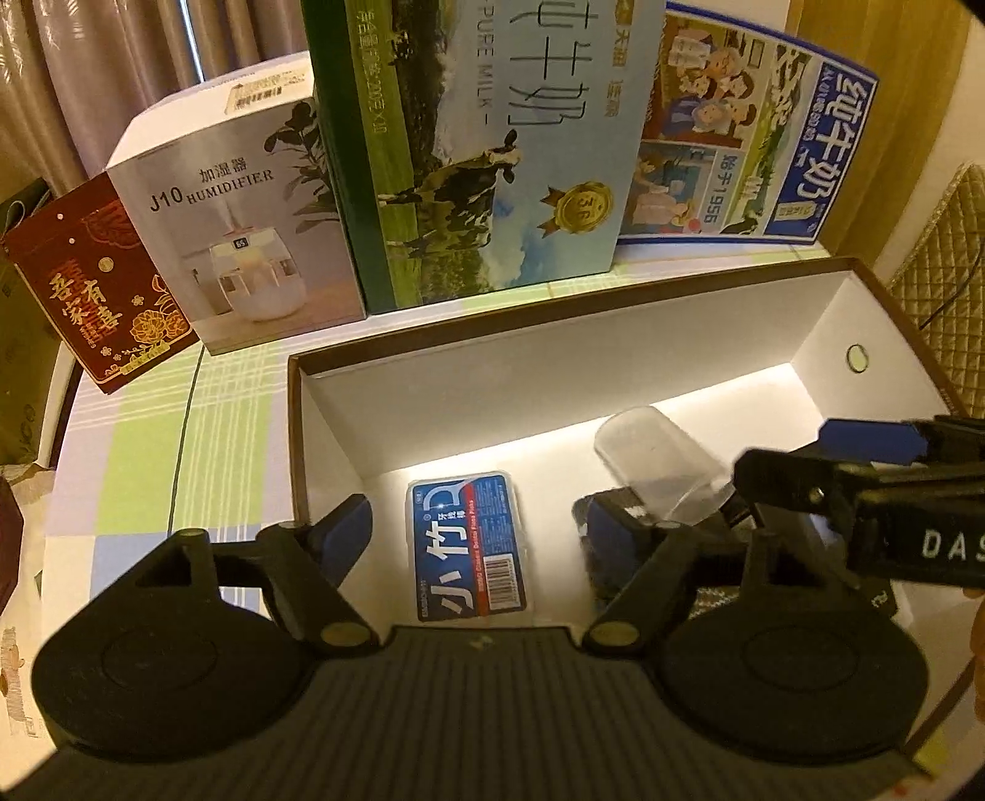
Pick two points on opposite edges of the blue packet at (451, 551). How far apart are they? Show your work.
Actual size: about 5.1 cm
Opposite edges: (411, 556), (520, 543)
Size in the image = sqrt((520 - 411)^2 + (556 - 543)^2) = 110 px
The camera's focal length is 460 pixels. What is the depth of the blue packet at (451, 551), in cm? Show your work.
Depth = focal length * actual size / size in the image = 460 * 5.1 / 110 = 21.3 cm
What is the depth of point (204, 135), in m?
0.185
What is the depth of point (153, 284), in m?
0.266
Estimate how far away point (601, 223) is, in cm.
31.9
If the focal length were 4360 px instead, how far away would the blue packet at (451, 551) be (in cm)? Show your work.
Depth = focal length * actual size / size in the image = 4360 * 5.1 / 110 = 202.1 cm
